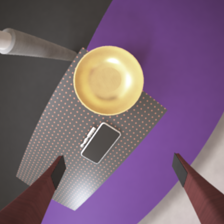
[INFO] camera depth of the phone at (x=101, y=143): 47.5 cm
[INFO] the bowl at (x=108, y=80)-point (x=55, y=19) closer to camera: the bowl at (x=108, y=80)
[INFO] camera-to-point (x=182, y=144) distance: 48.5 cm
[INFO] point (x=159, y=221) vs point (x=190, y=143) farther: point (x=159, y=221)
